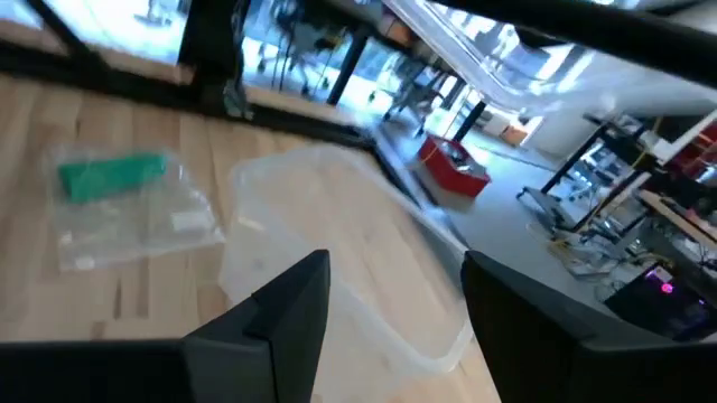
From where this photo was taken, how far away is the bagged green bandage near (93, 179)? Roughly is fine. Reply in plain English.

From the lens, the bagged green bandage near (93, 179) is about 16 inches away.

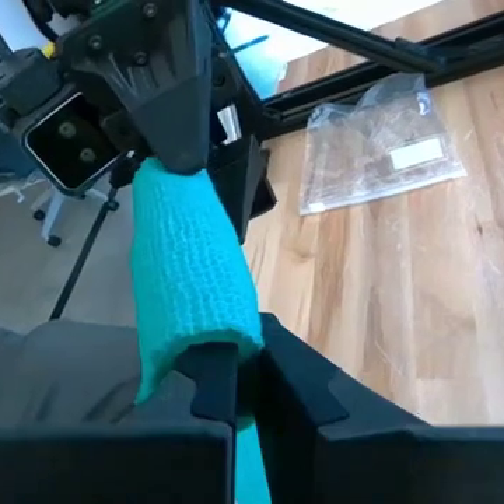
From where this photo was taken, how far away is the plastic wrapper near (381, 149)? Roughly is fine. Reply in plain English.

From the lens, the plastic wrapper near (381, 149) is about 19 inches away.

